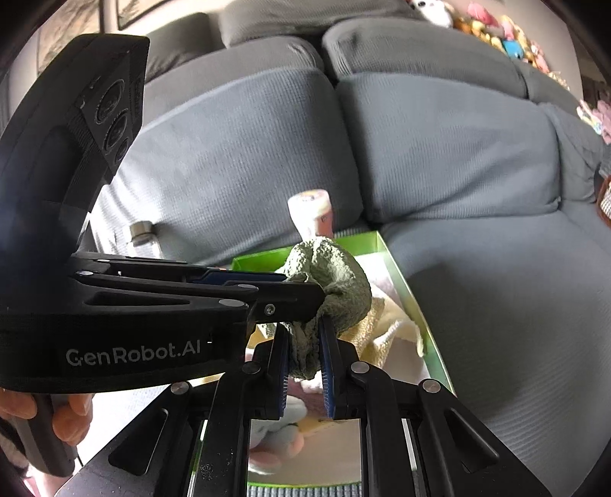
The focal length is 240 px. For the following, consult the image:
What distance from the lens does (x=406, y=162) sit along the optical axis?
40.7 cm

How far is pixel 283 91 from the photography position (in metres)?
0.338

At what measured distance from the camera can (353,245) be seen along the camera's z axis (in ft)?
1.035

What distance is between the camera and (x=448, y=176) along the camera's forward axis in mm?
398

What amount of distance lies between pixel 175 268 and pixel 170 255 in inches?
15.76

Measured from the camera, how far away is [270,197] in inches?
15.91

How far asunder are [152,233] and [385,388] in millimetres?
490

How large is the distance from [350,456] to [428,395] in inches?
6.11

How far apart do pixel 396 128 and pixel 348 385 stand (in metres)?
0.469

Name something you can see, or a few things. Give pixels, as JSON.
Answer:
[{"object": "glass jar", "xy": [143, 237]}]

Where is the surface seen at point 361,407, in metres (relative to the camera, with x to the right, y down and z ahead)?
(0.019, 0.047, 0.064)

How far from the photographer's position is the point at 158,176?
0.393 meters

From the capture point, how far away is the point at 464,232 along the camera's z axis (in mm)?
391

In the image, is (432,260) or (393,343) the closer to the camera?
(393,343)

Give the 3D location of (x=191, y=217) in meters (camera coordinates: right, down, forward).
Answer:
(-0.215, -0.084, 0.415)

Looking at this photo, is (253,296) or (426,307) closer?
(253,296)

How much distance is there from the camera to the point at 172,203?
1.334ft

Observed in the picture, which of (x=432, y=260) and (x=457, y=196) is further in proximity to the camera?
(x=457, y=196)
